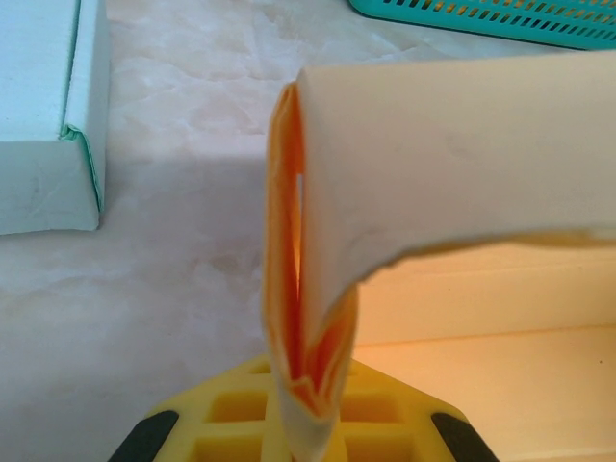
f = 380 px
**How far is the spot at pixel (277, 410) from me, looking through this camera? Reply in plain English.**
I'd say 0.063 meters.

**How far is the spot at pixel (193, 327) from me, looking through this camera? Reply in plain English.**
0.131 meters or so.

**Relative to the camera, is the spot at pixel (215, 24) nearer than the spot at pixel (181, 404)? Return a boolean.**
false

**From the camera's point of view, is the spot at pixel (111, 123) more than 0.3 meters away? Return a boolean.**
false

**Could you estimate how far the spot at pixel (383, 394) is from the camera? Reply in plain English.**
Estimated at 0.070 meters.

